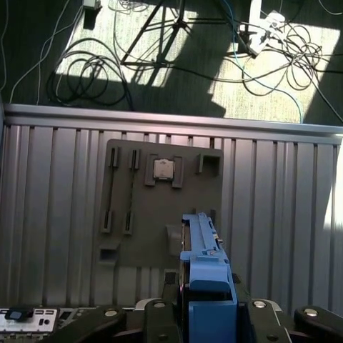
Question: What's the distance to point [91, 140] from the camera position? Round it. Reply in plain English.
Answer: Point [91, 140] sits about 0.51 meters away.

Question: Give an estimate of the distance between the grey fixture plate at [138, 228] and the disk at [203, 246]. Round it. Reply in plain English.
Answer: Close to 0.36 meters.

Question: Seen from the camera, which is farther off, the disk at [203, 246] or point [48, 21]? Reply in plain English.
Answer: Point [48, 21].

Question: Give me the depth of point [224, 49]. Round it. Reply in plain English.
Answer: Somewhere near 1.40 meters.

